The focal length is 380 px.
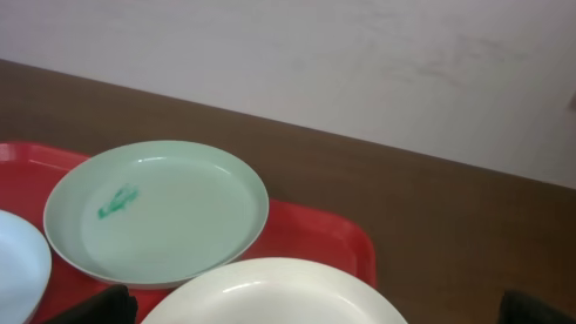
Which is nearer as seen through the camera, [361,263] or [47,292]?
[47,292]

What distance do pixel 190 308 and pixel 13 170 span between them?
26.5 centimetres

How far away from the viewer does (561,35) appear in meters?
0.511

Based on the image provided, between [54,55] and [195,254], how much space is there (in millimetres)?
498

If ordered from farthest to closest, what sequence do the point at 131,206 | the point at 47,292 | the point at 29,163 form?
the point at 29,163
the point at 131,206
the point at 47,292

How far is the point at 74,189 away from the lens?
359 millimetres

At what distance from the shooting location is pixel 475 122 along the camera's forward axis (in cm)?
58.7

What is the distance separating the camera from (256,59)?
0.596m

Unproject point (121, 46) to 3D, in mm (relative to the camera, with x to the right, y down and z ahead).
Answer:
(-262, -182, 620)

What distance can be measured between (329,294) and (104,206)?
22.2 centimetres

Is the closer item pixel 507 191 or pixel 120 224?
pixel 120 224

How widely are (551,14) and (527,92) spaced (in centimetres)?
11.1

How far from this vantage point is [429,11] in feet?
1.724

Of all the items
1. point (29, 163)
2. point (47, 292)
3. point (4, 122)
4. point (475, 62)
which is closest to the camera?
point (47, 292)

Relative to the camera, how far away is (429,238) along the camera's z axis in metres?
0.419

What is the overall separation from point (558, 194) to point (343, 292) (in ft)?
1.620

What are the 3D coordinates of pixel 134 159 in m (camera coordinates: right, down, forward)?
(-0.160, -0.003, 0.408)

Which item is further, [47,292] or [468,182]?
[468,182]

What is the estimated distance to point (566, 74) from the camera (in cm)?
53.3

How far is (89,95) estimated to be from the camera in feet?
1.958

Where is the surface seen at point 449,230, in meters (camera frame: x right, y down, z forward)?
(0.193, 0.082, 0.440)

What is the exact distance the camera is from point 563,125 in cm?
56.7

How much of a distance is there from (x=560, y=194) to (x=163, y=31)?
67.9cm
